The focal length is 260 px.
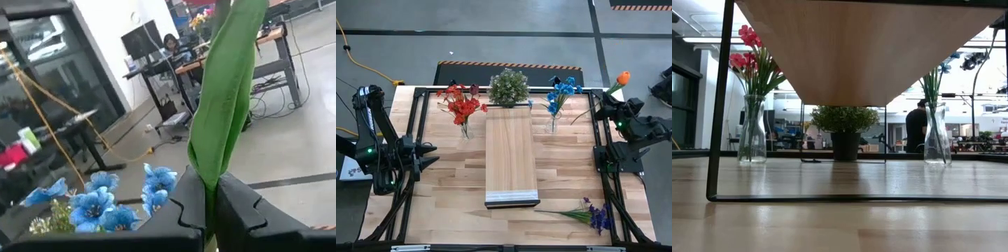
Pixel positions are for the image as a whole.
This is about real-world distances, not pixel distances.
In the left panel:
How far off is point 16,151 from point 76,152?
1616 millimetres

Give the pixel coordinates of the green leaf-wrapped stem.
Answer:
[210,186]

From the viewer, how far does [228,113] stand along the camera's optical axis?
8.9cm

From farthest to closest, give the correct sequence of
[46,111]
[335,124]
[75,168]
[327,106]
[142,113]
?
1. [142,113]
2. [75,168]
3. [46,111]
4. [327,106]
5. [335,124]

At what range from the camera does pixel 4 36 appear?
4011mm

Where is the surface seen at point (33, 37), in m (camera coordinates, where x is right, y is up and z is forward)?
(-2.230, 1.471, 4.519)

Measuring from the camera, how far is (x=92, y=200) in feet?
0.76

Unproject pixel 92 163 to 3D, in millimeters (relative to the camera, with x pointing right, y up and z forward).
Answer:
(-1076, -542, 3833)

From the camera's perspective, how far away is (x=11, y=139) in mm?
3479

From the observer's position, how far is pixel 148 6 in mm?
5112

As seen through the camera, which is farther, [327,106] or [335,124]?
[327,106]

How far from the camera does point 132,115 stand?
5.55m

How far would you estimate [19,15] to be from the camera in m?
4.32

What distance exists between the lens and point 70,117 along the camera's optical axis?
128.34 inches

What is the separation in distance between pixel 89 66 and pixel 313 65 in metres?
4.04

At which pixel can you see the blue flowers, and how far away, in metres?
[91, 207], 0.232 metres

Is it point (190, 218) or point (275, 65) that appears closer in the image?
point (190, 218)

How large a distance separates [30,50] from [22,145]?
100.99 inches

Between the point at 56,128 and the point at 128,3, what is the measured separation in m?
3.60
